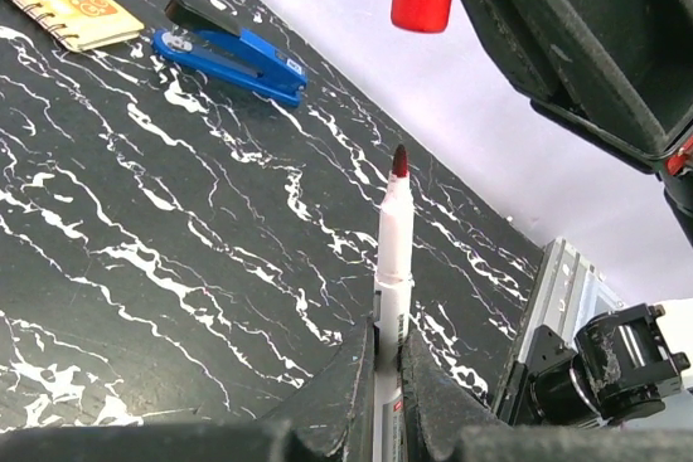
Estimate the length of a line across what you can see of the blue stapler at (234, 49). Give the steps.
True span ≈ 5.2 cm
Edges: (222, 78), (243, 29)
Span in the image = √((243 - 222)² + (78 - 29)²) = 53 px
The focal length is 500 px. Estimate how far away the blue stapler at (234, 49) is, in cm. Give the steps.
Distance from the camera = focal length × true span / span in the image = 500 × 5.2 / 53 = 49.1 cm
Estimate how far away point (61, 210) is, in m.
0.343
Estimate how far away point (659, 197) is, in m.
0.632
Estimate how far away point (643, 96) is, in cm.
11.8
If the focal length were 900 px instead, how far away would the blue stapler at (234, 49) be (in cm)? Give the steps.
Distance from the camera = focal length × true span / span in the image = 900 × 5.2 / 53 = 88.3 cm
